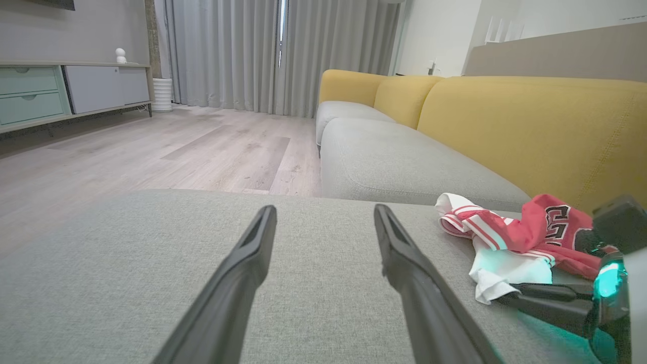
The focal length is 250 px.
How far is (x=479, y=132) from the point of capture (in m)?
1.000

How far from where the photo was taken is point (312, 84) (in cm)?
340.6

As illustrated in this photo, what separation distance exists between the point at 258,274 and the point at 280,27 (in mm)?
3754

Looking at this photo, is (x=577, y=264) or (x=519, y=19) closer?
(x=577, y=264)

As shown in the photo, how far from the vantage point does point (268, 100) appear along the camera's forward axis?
3.467 metres

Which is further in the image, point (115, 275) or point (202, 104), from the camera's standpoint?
point (202, 104)

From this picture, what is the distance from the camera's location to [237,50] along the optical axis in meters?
3.205

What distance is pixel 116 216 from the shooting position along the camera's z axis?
32.6 cm

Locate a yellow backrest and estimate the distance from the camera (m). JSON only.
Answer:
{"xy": [505, 121], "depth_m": 0.868}

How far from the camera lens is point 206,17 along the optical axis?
302.7cm

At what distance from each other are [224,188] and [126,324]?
1.119 m

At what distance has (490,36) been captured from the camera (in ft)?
5.063

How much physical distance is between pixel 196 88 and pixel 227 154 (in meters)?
2.277

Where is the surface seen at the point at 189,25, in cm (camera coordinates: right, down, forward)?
(-169.7, -212.7, 305.0)

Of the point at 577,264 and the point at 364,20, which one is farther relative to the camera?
the point at 364,20

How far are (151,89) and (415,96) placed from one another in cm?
249.1

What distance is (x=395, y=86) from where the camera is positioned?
207.9 centimetres

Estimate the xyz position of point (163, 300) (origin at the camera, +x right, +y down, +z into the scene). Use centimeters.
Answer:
(-13.7, 9.3, 20.8)
